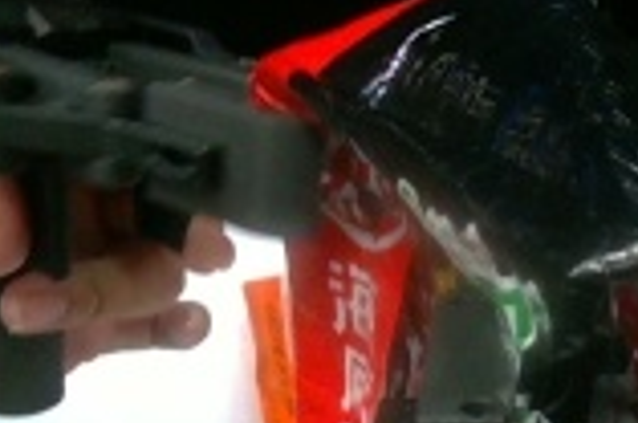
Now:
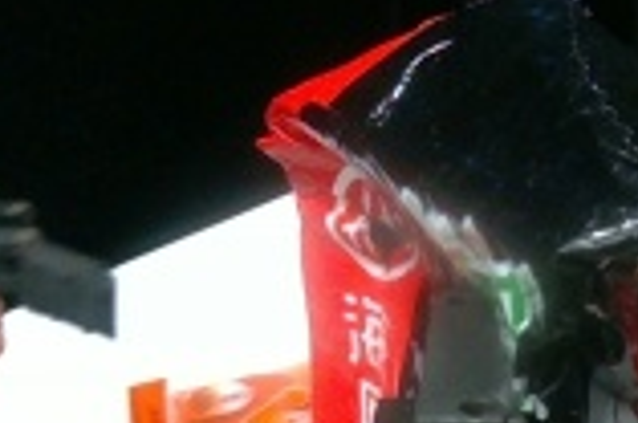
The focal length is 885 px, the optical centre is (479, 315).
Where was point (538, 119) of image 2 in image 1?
moved
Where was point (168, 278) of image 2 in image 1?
hidden
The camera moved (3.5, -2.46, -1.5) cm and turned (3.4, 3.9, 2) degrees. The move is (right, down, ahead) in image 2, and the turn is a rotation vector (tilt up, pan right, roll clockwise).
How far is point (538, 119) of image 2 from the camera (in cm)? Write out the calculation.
Match in image 1: it moved, so can't triangulate
Estimated depth ≈ 9.4 cm
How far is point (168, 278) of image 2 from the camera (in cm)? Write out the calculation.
Match in image 1: hidden, so can't triangulate
Estimated depth ≈ 64.7 cm
